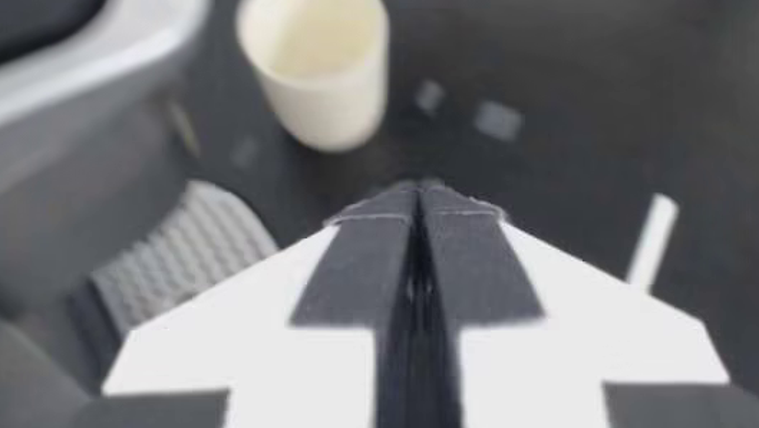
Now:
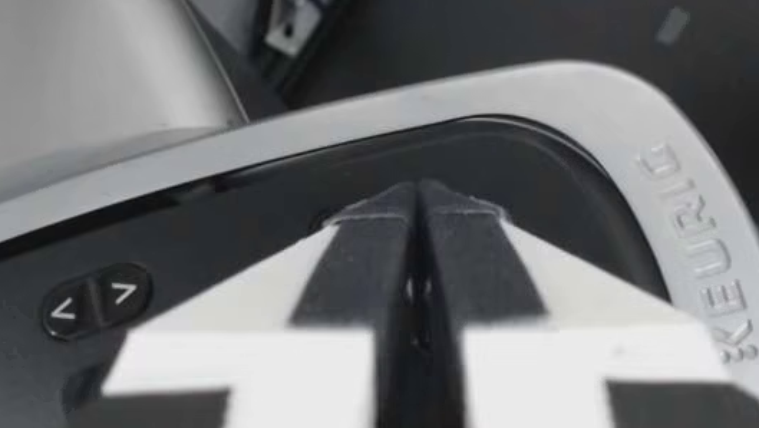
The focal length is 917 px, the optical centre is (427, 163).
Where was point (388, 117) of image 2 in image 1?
out of view
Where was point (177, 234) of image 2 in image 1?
out of view
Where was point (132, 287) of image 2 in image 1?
out of view
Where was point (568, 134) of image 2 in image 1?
out of view
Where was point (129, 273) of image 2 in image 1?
out of view
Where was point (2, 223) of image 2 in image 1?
out of view
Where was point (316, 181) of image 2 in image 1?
out of view
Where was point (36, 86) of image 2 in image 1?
out of view
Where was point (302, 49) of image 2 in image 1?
out of view
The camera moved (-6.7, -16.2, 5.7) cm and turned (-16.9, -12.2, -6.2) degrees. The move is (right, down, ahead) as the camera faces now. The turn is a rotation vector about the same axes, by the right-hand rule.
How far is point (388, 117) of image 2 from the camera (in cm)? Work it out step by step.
Match in image 1: out of view, so can't triangulate
Estimated depth: about 17.7 cm
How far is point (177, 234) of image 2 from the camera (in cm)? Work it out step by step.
Match in image 1: out of view, so can't triangulate
Estimated depth: about 17.2 cm
